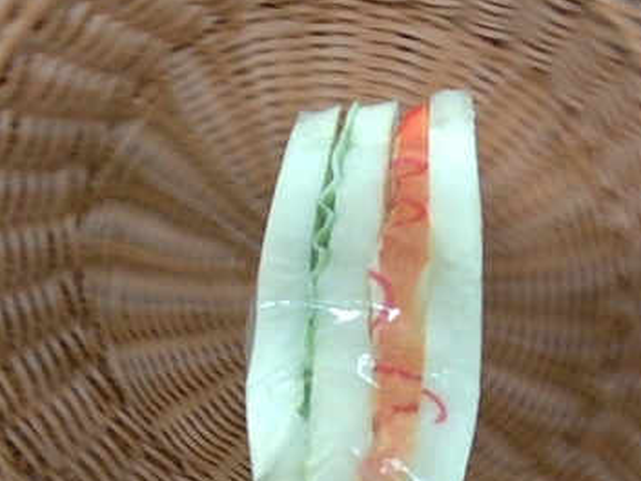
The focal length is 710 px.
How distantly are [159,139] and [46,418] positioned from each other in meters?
0.119

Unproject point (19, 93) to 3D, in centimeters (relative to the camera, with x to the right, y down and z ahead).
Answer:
(-10.1, -4.9, 26.0)

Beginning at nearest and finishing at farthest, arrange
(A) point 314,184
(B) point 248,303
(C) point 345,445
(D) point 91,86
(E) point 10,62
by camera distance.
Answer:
1. (C) point 345,445
2. (A) point 314,184
3. (E) point 10,62
4. (D) point 91,86
5. (B) point 248,303

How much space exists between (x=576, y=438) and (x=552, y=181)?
0.105 metres

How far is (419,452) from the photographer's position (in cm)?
12.7

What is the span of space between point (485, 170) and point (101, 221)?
6.07 inches

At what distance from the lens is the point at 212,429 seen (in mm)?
302

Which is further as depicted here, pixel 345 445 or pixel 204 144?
pixel 204 144

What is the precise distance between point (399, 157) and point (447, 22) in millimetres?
123

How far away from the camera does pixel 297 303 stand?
0.142 m

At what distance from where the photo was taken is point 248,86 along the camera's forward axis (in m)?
0.279

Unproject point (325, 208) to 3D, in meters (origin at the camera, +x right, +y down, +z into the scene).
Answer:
(0.001, -0.006, 0.152)

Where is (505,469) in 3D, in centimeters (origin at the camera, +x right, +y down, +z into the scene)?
(7.8, 9.6, 28.3)

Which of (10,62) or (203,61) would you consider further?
(203,61)

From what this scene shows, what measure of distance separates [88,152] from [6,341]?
79mm

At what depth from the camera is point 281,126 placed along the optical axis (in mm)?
277

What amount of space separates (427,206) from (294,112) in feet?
0.449

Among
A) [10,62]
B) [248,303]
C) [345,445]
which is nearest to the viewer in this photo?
[345,445]

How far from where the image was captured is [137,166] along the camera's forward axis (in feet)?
0.957

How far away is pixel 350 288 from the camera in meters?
0.142

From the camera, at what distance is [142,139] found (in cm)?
28.9

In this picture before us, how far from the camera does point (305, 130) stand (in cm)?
16.5
